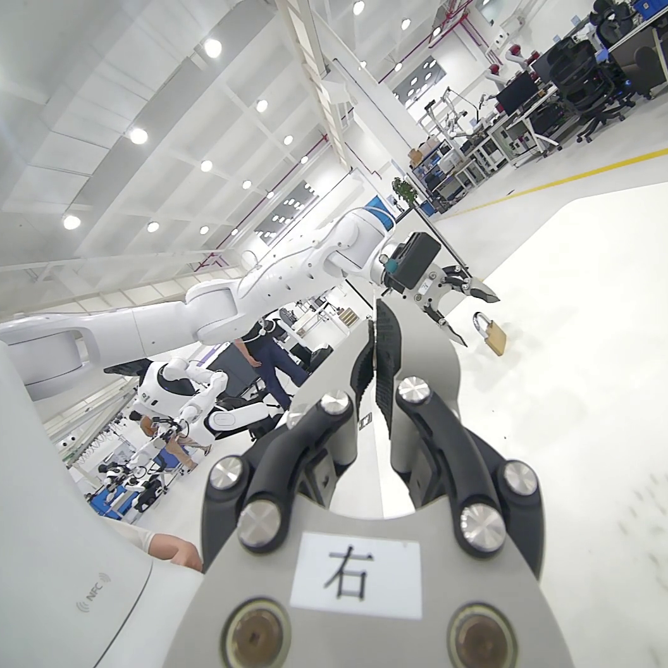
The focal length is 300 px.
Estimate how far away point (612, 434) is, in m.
0.23
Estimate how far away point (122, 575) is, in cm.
27.8
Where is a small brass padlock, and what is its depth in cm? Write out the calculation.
Pixel: (496, 337)
Edge pixels: (474, 314), (504, 348)
Size in pixels = sqrt((504 - 474)^2 + (348 - 314)^2) = 45 px
Actual size: about 6.2 cm
Distance = focal length * actual size / size in pixels = 300 * 6.2 / 45 = 41.3 cm
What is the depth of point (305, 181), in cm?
585.5
